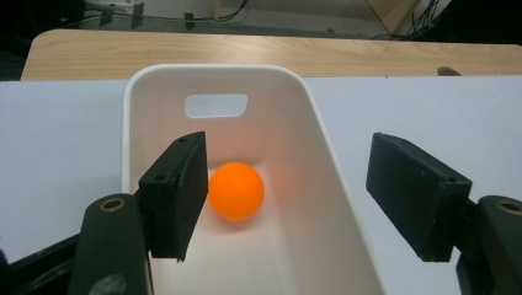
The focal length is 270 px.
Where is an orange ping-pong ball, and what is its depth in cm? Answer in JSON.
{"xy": [236, 188], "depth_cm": 18.8}
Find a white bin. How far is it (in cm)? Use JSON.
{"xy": [292, 251], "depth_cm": 18.8}
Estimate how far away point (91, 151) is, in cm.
21.2
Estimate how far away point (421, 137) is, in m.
0.296
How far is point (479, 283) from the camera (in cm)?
6.4
